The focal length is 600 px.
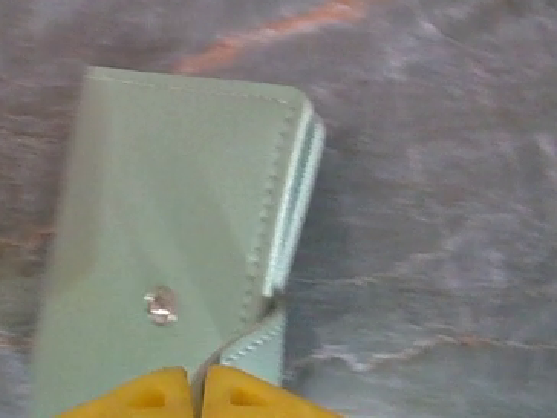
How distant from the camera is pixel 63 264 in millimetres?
152

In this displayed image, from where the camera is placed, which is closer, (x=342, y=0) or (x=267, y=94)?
(x=267, y=94)

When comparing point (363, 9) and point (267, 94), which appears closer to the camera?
point (267, 94)

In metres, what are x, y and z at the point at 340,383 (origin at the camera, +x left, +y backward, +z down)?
(-0.014, -0.149, 0.042)

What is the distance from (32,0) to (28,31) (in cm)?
1.0

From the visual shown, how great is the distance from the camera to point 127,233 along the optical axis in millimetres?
141

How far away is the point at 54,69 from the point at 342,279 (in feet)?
0.358

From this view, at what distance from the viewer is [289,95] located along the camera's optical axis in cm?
12.5

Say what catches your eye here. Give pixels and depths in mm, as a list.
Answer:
- card holder [167,257]: 135 mm

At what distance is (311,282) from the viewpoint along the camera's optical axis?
0.497ft

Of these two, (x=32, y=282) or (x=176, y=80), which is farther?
(x=32, y=282)

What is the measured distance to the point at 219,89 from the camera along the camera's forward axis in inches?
5.19

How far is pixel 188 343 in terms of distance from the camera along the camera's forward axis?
0.133 metres

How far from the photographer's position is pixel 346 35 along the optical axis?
0.488ft

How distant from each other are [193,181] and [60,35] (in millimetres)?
83

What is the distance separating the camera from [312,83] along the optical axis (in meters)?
0.152

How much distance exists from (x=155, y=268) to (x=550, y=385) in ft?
0.287

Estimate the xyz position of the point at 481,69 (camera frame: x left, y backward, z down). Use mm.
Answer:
(-45, -138, -31)
